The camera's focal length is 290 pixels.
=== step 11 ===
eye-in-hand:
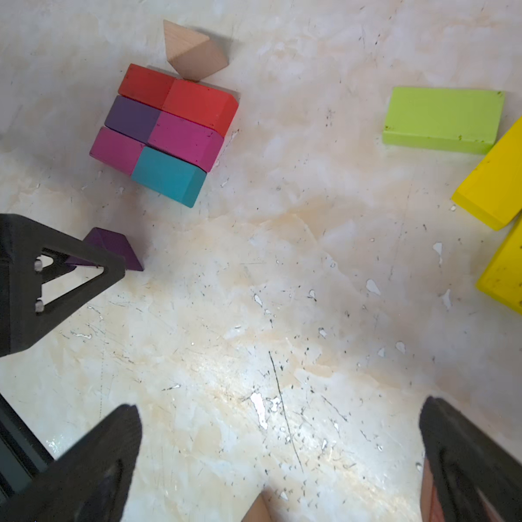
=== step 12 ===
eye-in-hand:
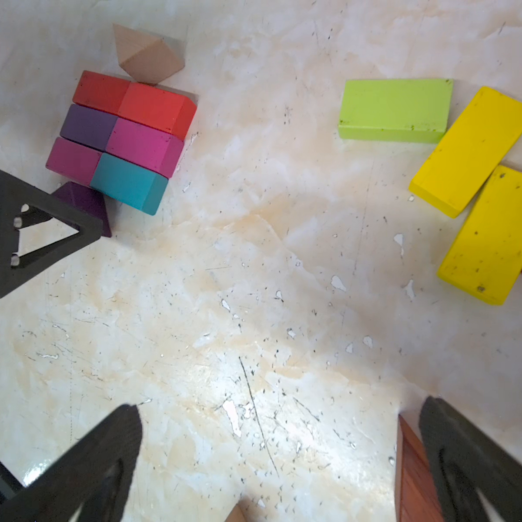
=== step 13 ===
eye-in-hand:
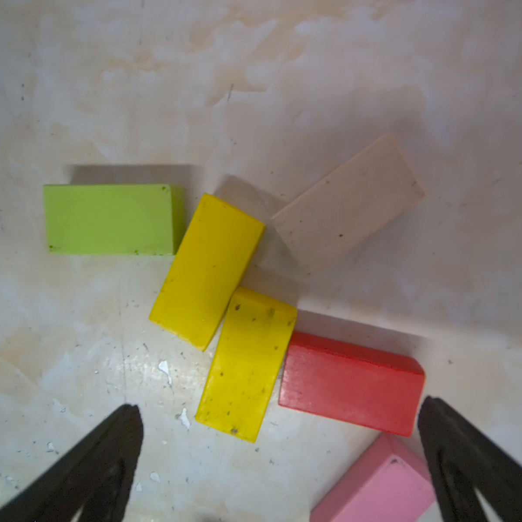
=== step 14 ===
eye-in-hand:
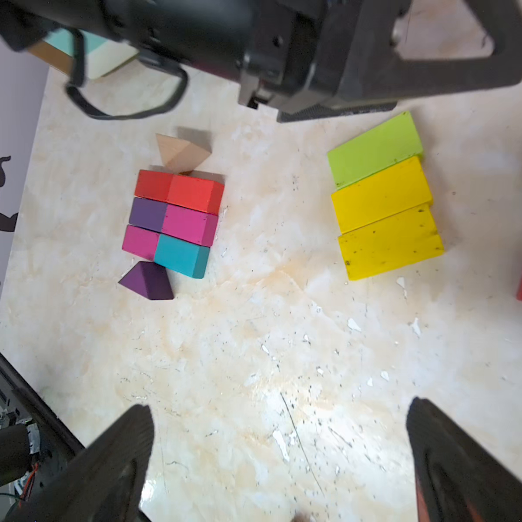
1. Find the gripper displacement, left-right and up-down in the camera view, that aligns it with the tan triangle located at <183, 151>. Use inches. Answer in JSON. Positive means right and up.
{"right_in": -3.7, "up_in": 1.6}
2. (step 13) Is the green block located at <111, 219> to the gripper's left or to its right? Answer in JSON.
{"answer": "left"}
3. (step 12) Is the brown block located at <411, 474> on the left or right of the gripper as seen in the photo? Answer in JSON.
{"answer": "right"}
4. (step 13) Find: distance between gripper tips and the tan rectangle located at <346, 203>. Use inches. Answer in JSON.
{"answer_in": 3.3}
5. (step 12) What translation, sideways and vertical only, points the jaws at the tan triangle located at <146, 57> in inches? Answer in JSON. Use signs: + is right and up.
{"right_in": -4.1, "up_in": 4.4}
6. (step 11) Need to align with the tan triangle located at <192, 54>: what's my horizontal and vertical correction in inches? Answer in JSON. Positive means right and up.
{"right_in": -2.8, "up_in": 4.5}
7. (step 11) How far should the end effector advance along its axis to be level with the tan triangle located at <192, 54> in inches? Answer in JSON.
{"answer_in": 8.4}
